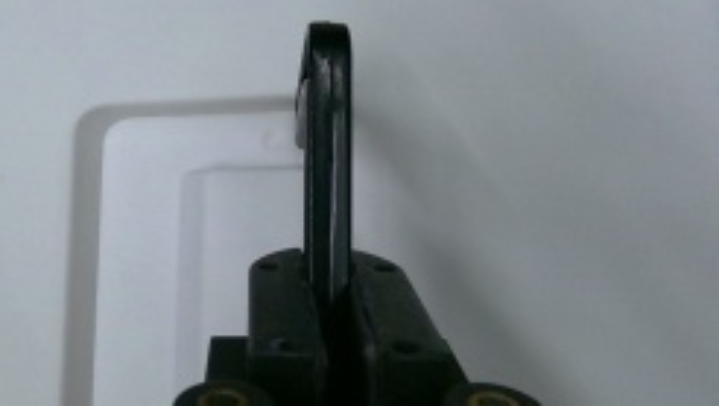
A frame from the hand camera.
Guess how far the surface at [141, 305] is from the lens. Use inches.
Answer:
Around 7.4 inches.
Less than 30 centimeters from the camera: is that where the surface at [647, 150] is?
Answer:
Yep.
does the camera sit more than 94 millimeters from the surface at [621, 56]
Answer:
Yep.
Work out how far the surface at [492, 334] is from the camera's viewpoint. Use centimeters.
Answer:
Around 17.6 centimeters.
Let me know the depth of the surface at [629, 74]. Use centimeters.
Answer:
Around 19.0 centimeters.
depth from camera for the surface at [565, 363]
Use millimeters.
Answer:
Around 175 millimeters.
